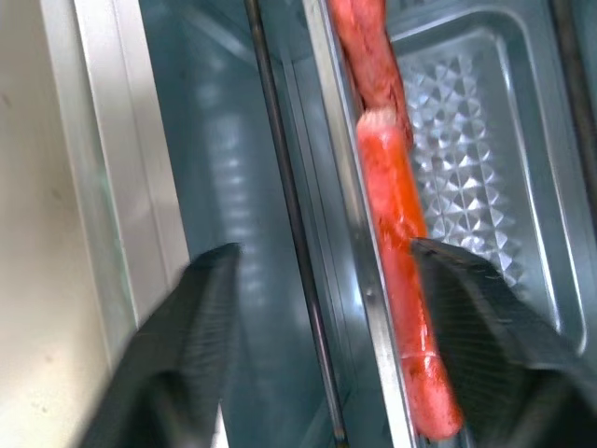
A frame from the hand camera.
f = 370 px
Depth of point column 508, row 254 from the viewer, in inches? Just the number.
9.4
Point column 465, row 109 closer than 20 inches to the lens? True or false?
true
the depth at point column 386, row 297, in inches? Just the number.
3.8
Would point column 203, row 325 be farther from the viewpoint than point column 157, row 200? True or false?
false
Straight-line distance, point column 157, row 200 to point column 129, row 118, in inches? Just the number.
1.0
